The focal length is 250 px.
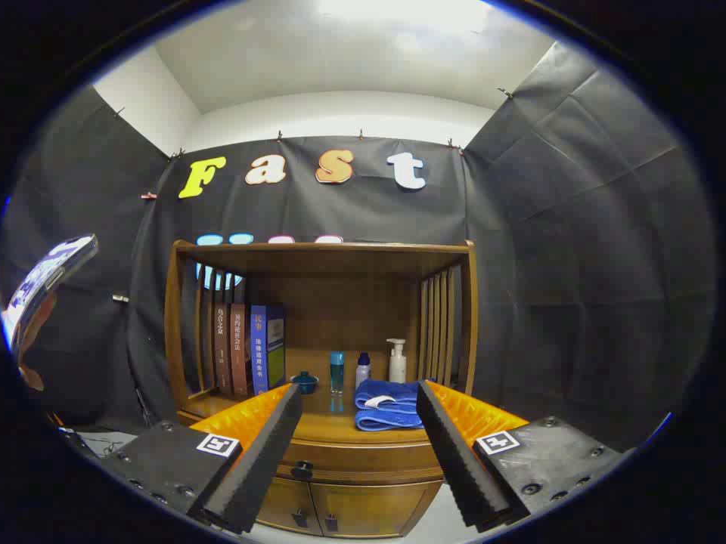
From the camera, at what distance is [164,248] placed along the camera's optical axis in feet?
3.392

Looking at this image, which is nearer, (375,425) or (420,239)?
(375,425)

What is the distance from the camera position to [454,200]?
1.207 meters

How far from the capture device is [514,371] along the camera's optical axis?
2.487 feet

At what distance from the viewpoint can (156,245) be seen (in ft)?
3.361

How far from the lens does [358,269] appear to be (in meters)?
0.582

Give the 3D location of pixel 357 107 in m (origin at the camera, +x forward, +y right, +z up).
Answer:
(1.435, -0.040, 1.390)

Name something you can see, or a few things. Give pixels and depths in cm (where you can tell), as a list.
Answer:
- shut drawer [355, 453]: 29.4 cm
- small square black-and-white marker tag [218, 444]
- folded towel [388, 406]: 38.6 cm

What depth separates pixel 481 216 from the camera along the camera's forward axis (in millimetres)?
1122

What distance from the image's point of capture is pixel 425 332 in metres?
0.653

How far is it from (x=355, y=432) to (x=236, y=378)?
1.069 ft

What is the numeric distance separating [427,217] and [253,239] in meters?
0.850

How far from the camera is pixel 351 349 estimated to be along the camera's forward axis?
675mm

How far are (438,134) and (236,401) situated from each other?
189.7cm

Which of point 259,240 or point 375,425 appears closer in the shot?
point 375,425

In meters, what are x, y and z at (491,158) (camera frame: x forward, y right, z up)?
(1.107, 0.708, 0.733)

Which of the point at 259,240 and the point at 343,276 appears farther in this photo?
the point at 259,240

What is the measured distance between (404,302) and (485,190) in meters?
0.924
